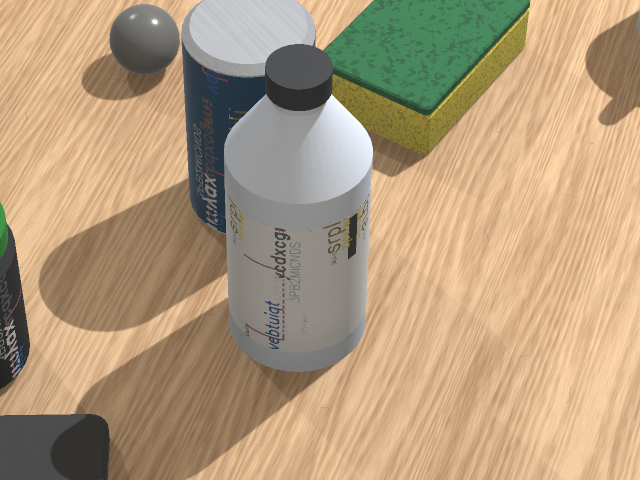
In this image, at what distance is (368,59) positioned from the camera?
106.4cm

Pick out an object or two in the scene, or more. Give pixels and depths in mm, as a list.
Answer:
- ball (144,39): 1078 mm

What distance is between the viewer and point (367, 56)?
1.065m

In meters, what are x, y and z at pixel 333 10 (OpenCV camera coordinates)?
(0.008, -0.136, 1.148)

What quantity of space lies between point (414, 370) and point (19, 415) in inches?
7.64

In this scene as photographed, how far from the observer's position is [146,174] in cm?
105.2

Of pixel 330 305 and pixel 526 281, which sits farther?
pixel 526 281

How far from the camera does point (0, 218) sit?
894 mm

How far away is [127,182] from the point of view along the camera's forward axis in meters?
1.048

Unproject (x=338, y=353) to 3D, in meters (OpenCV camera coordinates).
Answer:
(0.009, 0.056, 0.960)

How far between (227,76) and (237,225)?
7.8cm

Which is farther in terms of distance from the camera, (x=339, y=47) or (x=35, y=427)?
(x=339, y=47)

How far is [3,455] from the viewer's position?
2.978ft

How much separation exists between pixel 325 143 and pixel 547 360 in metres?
0.180

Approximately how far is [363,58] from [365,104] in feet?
0.083

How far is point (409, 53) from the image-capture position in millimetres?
1068

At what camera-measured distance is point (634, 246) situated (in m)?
1.021

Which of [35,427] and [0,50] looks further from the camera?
[0,50]
